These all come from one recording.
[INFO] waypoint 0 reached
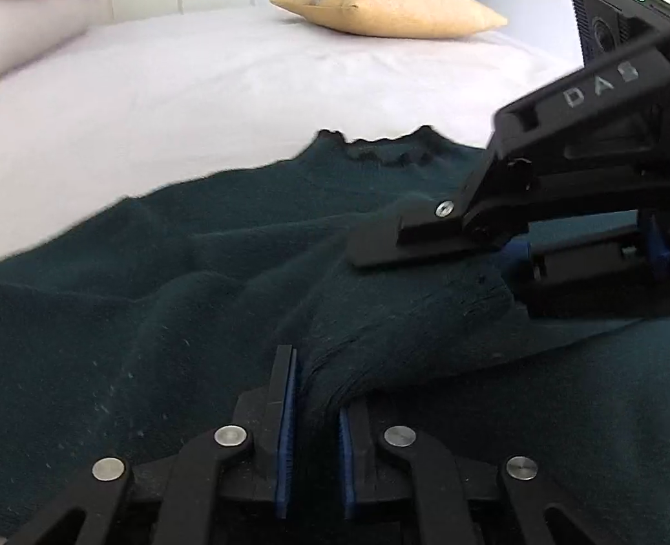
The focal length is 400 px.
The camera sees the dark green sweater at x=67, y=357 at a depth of 157 millimetres.
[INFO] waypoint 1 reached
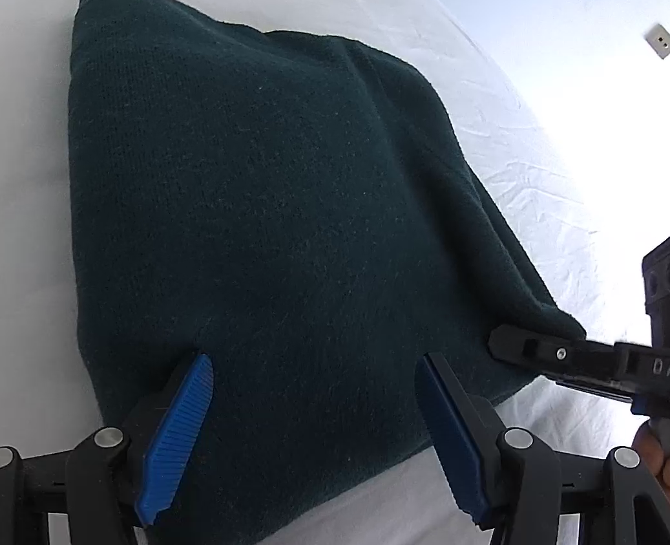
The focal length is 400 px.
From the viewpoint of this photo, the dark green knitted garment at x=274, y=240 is 170 millimetres away.
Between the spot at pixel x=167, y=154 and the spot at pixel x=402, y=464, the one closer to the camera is the spot at pixel x=167, y=154.
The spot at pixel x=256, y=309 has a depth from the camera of 159 millimetres.
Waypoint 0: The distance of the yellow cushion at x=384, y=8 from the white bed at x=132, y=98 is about 542 millimetres.
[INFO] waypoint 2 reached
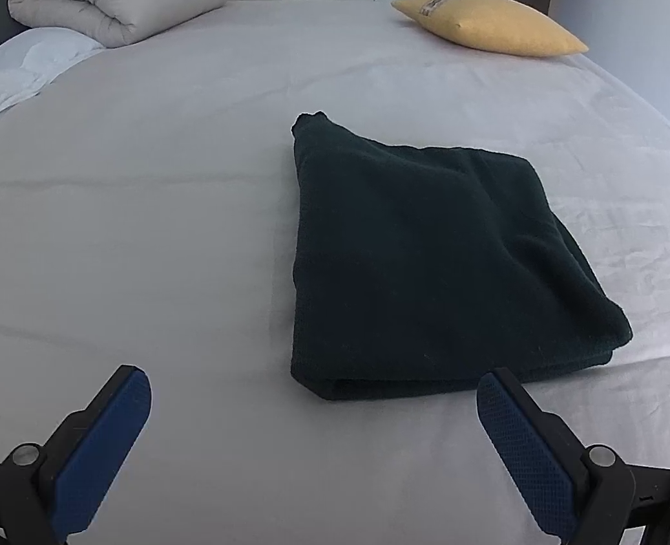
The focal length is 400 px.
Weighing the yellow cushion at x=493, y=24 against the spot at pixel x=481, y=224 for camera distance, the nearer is the spot at pixel x=481, y=224.
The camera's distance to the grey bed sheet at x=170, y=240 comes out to 330 millimetres.
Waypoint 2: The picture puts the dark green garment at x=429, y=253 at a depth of 262 millimetres.
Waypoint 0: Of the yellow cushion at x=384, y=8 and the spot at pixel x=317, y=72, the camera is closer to the spot at pixel x=317, y=72.
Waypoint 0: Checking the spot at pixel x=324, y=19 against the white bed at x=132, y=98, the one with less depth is the white bed at x=132, y=98.
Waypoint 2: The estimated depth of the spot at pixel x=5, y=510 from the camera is 44 millimetres.
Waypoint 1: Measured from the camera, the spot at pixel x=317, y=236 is 185 millimetres away.
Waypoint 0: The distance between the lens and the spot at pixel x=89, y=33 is 921 millimetres.
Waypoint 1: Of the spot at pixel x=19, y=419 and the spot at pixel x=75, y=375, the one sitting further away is the spot at pixel x=75, y=375.
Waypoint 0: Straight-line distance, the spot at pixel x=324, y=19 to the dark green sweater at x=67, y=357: 758 millimetres.
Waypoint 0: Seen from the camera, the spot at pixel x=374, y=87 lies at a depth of 463 millimetres.
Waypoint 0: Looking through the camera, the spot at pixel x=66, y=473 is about 117 millimetres away.
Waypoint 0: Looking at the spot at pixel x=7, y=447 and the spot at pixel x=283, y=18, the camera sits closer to the spot at pixel x=7, y=447.
